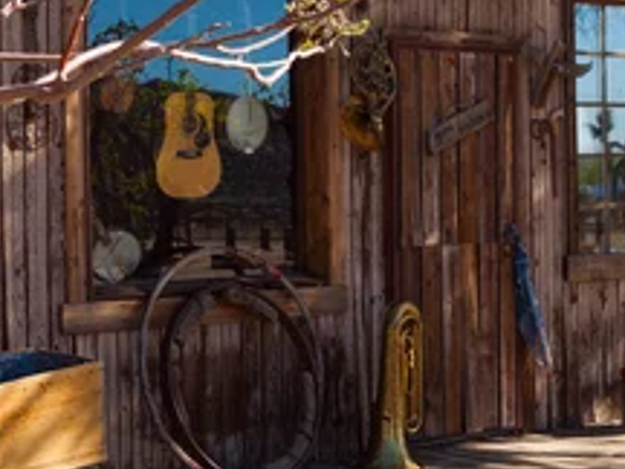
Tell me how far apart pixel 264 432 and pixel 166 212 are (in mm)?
1117

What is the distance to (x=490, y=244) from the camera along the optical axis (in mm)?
9477

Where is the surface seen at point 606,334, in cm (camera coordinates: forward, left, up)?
(1014, -158, -53)

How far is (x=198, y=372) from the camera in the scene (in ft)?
26.9

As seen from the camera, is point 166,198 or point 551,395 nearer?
point 166,198

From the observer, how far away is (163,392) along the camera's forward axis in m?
7.98

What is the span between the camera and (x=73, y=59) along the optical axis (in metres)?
3.91

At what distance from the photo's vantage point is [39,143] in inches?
299

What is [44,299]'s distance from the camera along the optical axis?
765cm

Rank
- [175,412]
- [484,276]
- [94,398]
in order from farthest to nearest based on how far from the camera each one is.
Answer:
1. [484,276]
2. [175,412]
3. [94,398]

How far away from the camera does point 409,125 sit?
9.02 metres

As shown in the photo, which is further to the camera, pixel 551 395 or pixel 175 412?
pixel 551 395

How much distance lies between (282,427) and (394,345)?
25.4 inches

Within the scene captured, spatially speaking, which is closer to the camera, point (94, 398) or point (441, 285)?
point (94, 398)

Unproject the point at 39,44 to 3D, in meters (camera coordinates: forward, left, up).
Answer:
(7.61, 1.15, 0.80)

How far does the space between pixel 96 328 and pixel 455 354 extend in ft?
7.32

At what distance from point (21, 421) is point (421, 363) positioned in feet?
10.4

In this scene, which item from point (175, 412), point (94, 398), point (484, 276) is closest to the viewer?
point (94, 398)

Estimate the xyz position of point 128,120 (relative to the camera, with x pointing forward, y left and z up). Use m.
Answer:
(8.05, 0.81, 0.51)

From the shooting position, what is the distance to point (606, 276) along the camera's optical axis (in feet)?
33.2

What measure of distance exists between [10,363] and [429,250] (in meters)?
2.96

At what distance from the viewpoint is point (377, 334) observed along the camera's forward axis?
8.95 metres

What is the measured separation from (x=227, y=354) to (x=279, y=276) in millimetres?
427
